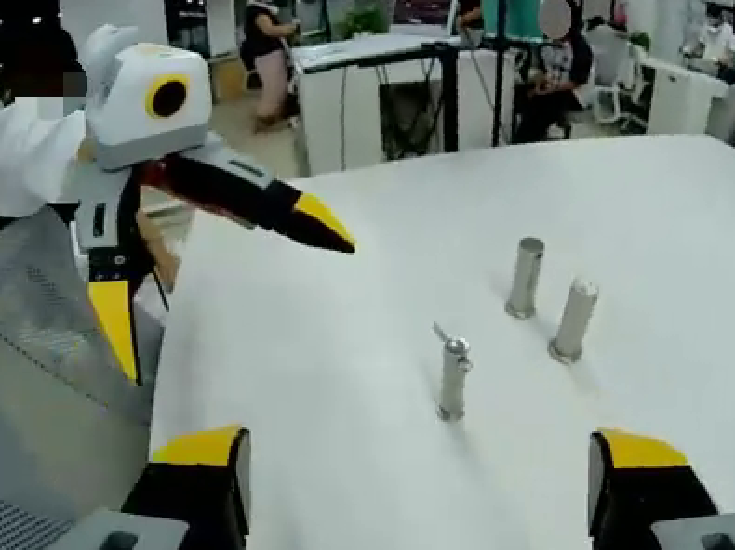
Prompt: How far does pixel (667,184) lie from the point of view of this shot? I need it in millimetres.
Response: Looks like 472mm.

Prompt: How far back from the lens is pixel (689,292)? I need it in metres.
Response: Its depth is about 0.286m.

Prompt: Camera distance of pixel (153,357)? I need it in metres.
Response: 0.311m, roughly.

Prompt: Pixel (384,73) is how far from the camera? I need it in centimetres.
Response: It's about 180.4cm away.

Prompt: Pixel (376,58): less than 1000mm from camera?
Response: Yes

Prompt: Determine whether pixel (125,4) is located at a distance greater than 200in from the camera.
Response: No

